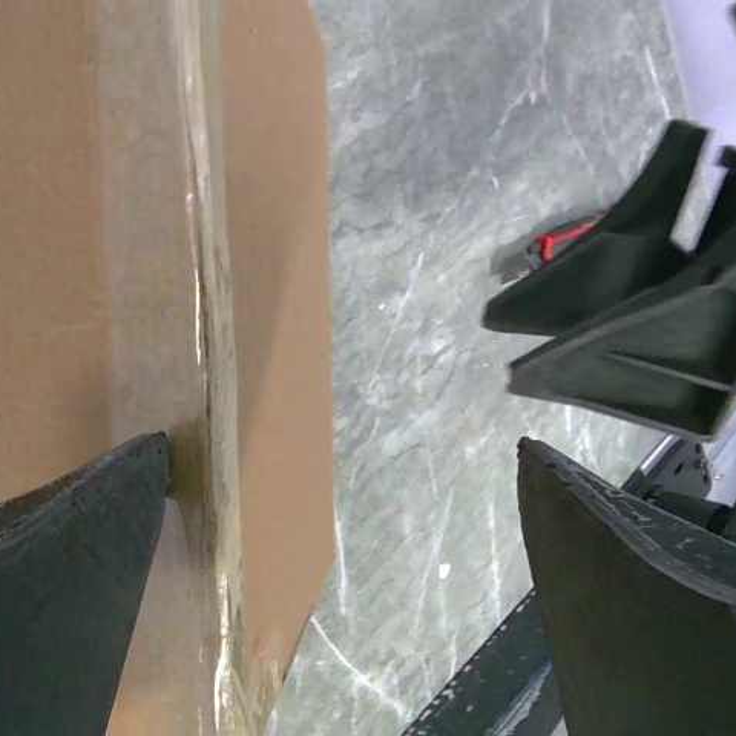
Along the viewing direction, how far away is the box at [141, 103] in cm? Answer in JSON. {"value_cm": 14.3}
which way to nudge the arm for the box, left or right
Answer in JSON. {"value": "left"}
